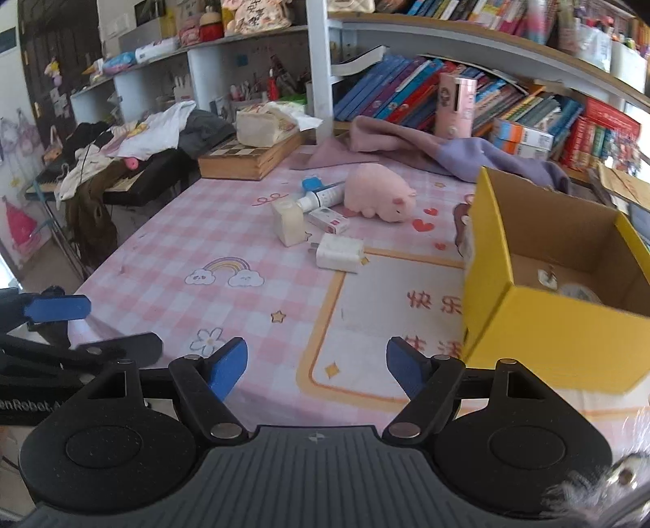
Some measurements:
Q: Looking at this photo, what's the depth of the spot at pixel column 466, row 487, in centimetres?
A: 3.7 cm.
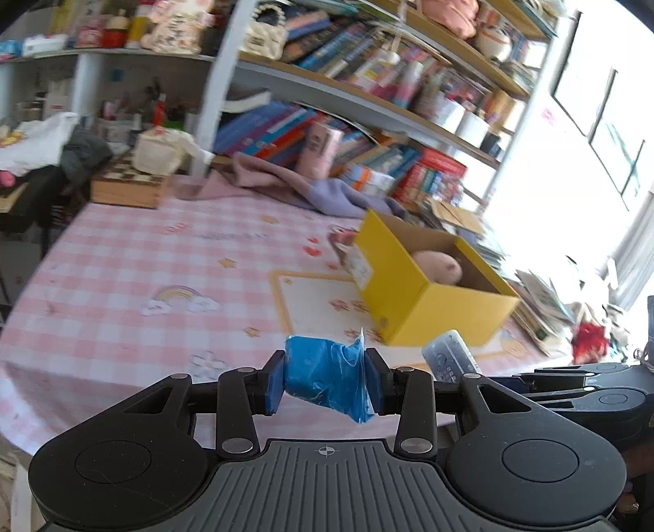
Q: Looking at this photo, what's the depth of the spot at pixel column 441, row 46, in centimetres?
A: 69.3 cm.
